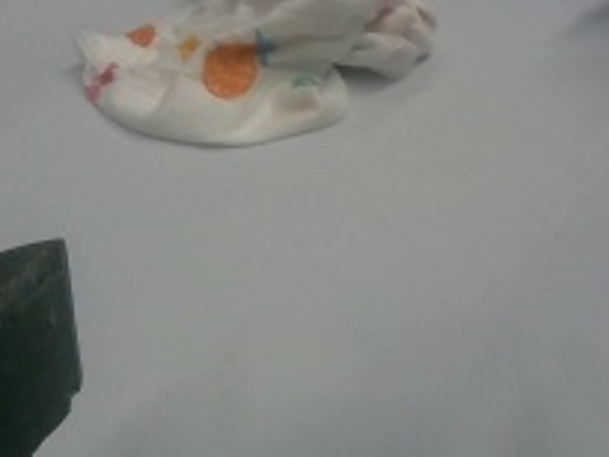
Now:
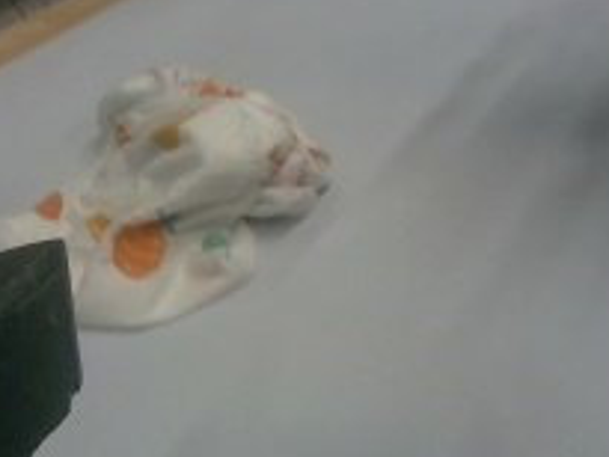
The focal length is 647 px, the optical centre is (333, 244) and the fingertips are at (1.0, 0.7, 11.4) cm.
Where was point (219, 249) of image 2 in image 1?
[312, 87]
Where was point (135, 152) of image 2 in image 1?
out of view
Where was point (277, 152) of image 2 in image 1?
out of view
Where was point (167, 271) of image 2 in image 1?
[255, 99]
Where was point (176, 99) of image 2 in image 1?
out of view
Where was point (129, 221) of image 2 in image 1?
[224, 39]
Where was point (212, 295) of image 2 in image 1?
[298, 128]
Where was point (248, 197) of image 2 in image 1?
[348, 38]
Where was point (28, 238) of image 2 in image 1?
[116, 55]
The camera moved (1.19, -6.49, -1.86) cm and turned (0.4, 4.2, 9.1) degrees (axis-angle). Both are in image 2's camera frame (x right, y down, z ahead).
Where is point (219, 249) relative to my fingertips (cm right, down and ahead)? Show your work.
In image 1: (312, 87)
Lens distortion: small
Corrected for the turn = (312, 87) rotated by (-0.4, -4.2, -9.1) degrees = (240, 100)
Shift in y = 100 - 249 = -149 px
Pixels from centre = 100 - 244 = -144 px
Depth = (focal length * move down - pixels from centre * move ahead) / shift = (647 * (-6.49) - (-144) * (-1.86)) / (-149) = (-4199.03 - 267.84) / (-149) = -4466.87 / (-149) = 30.0 cm
Right of the camera = (x - centre x) * depth / focal length = (219 - 333) * 30.0 / 647 = -5.3 cm
Down from the camera = (y - centre y) * depth / focal length = (249 - 244) * 30.0 / 647 = 0.2 cm
Offset = (right, down, depth) - fingertips = (-5.3, 0.2, 30.0) - (1.0, 0.7, 11.4) = (-6.3, -0.5, 18.6) cm
Is that point where the fingertips would close? no
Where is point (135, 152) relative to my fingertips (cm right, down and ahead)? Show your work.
In image 1: out of view, so can't triangulate
Estimated depth ~ 31.7 cm
Right of the camera = (x - centre x) * depth / focal length = (135 - 333) * 31.7 / 647 = -9.7 cm
Down from the camera = (y - centre y) * depth / focal length = (152 - 244) * 31.7 / 647 = -4.5 cm
Offset = (right, down, depth) - fingertips = (-9.7, -4.5, 31.7) - (1.0, 0.7, 11.4) = (-10.7, -5.2, 20.3) cm
Is that point where the fingertips would close? no
